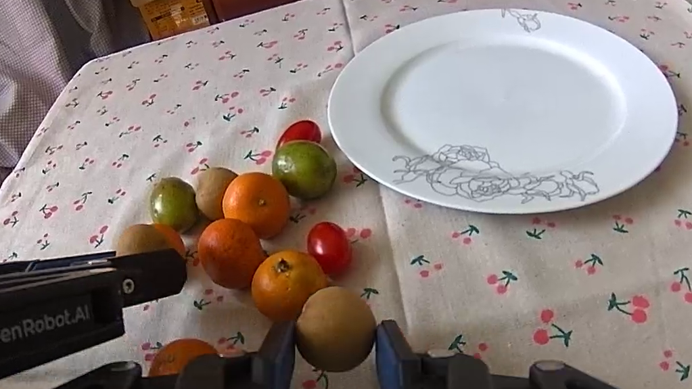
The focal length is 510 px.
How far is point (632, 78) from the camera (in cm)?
25.5
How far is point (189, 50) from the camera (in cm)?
43.2
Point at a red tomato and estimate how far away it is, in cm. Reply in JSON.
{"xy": [329, 244], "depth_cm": 21.5}
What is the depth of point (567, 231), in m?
0.207
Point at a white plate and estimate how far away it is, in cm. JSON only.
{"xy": [506, 110], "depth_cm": 27.0}
